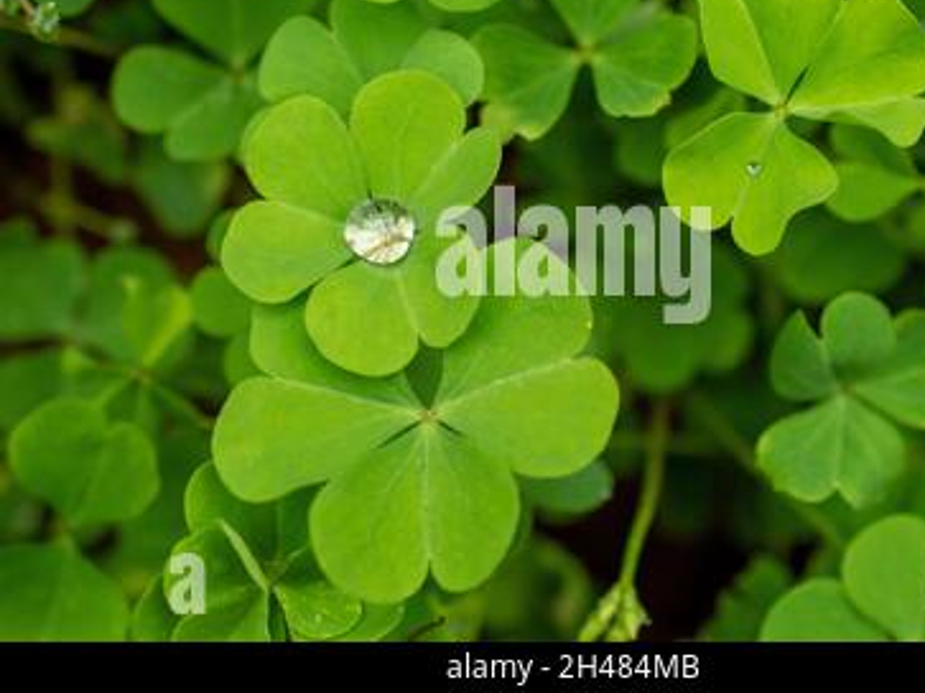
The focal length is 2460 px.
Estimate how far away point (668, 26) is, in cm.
15.3
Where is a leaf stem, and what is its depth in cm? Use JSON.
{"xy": [648, 492], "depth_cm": 16.7}
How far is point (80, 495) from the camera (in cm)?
15.6
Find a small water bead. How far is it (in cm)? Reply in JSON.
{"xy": [380, 230], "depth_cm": 14.2}
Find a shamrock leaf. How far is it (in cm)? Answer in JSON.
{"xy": [419, 447], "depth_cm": 14.0}
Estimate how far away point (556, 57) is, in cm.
15.6
